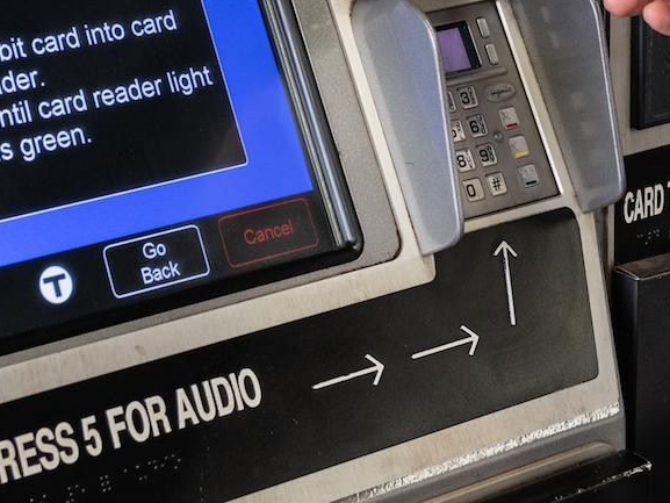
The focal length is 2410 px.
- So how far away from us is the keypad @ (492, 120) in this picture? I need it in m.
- about 1.255 meters
